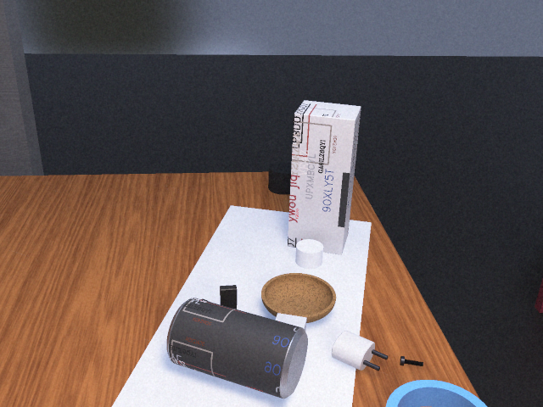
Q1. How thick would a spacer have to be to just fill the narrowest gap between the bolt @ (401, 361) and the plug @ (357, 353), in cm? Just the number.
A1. 1.5

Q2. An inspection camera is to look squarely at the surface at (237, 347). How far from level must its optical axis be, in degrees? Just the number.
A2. 42

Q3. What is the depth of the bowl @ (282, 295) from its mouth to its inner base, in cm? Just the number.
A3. 1.9

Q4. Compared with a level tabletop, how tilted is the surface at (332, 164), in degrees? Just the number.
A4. 90

